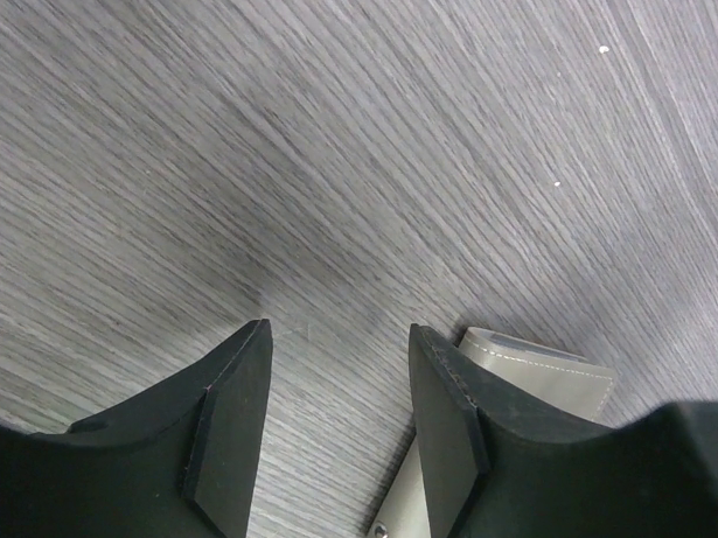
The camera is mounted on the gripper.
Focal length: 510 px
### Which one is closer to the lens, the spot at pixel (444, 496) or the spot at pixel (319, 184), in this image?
the spot at pixel (444, 496)

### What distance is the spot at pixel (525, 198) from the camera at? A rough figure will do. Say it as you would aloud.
seven inches

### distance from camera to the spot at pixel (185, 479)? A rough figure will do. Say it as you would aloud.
three inches

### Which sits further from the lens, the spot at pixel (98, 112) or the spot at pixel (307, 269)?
the spot at pixel (307, 269)

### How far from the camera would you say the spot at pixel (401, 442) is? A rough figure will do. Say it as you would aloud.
eight inches

